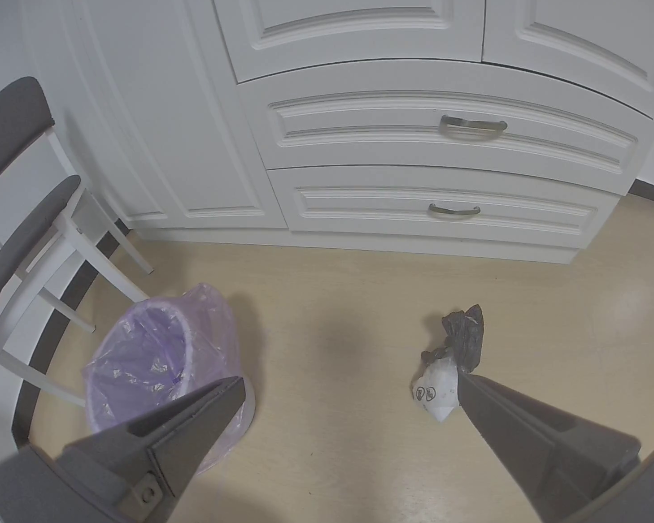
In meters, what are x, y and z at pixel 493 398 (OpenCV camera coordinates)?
(0.056, 0.047, 0.060)

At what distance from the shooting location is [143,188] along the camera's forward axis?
62.2 cm

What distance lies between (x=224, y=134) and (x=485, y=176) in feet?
1.710

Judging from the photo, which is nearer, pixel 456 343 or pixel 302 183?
pixel 456 343

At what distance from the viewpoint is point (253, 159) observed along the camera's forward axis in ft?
1.535

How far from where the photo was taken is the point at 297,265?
0.643m

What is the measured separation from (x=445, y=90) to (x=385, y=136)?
12.3 centimetres

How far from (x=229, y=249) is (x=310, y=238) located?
29.5 cm

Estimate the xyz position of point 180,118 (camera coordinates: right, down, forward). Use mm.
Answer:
(-322, -306, 413)

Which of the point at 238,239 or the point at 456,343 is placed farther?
the point at 238,239

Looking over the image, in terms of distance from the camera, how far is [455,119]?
0.298 meters

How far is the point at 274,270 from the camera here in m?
0.645

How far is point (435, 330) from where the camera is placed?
1.477 feet

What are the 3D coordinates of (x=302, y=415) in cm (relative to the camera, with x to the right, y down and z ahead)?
(-5.1, 29.3, 39.6)

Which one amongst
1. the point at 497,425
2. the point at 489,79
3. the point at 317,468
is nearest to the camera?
the point at 497,425

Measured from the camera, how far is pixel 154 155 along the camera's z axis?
1.664 ft

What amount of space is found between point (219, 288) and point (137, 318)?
1.052 feet

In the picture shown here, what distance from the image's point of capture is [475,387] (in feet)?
0.236

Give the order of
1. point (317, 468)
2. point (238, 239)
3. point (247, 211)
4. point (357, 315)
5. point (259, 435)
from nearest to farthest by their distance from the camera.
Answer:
point (317, 468) → point (259, 435) → point (357, 315) → point (247, 211) → point (238, 239)

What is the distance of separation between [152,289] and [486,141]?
0.991m

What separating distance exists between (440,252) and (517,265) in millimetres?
224

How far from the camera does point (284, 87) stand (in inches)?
13.03
